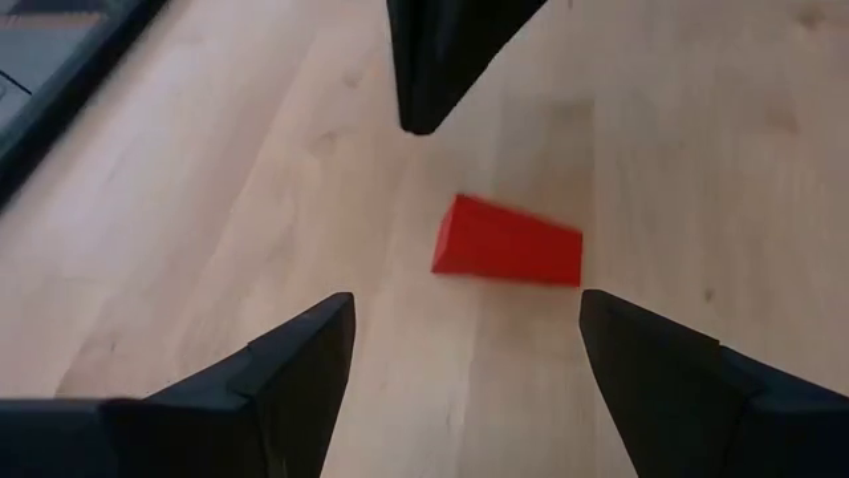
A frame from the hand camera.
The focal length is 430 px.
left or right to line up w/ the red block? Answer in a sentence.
To center on the red block, the arm must translate right.
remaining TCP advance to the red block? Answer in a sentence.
Along where the gripper points, the separation between its tips and the red block is 7.3 cm.
